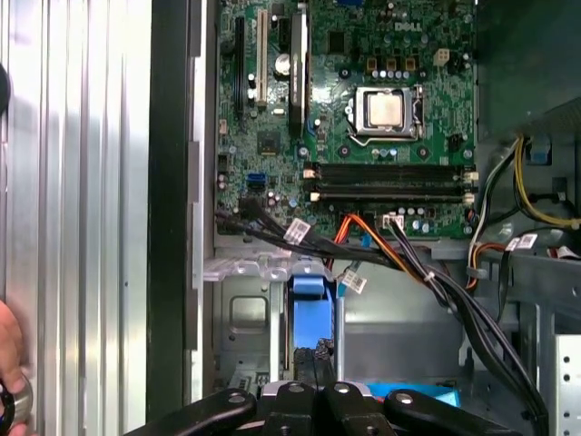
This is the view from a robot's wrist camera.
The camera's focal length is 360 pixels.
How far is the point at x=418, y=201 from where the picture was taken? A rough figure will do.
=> 13in
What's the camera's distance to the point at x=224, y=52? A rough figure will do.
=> 13in
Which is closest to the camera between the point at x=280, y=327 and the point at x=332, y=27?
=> the point at x=280, y=327
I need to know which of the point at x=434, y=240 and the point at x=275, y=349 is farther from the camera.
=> the point at x=434, y=240
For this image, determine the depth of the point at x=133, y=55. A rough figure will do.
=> 14in
